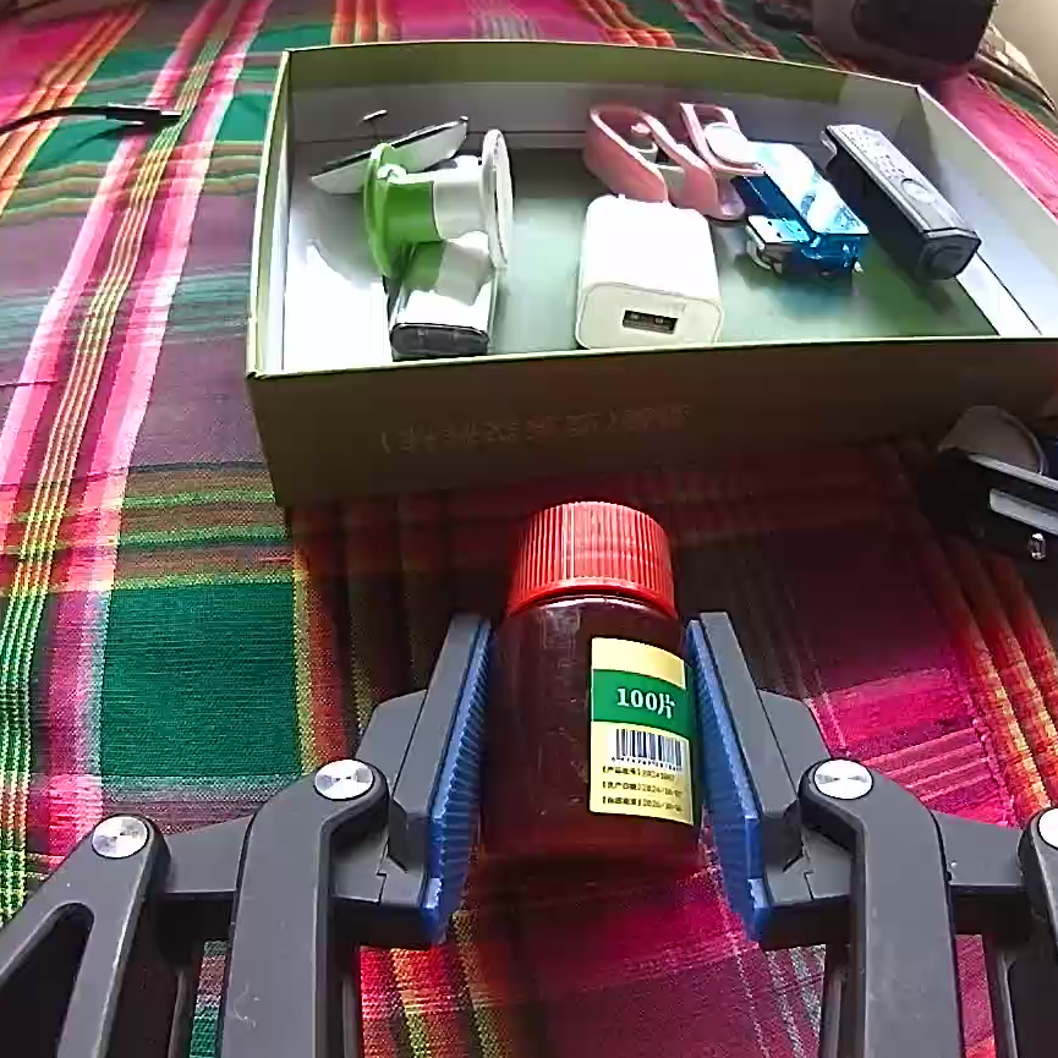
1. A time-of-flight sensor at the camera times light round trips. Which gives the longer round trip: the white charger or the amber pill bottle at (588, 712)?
The white charger
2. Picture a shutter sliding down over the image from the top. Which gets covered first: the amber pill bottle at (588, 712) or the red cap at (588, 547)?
The red cap
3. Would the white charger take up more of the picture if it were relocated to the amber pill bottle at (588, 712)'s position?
Yes
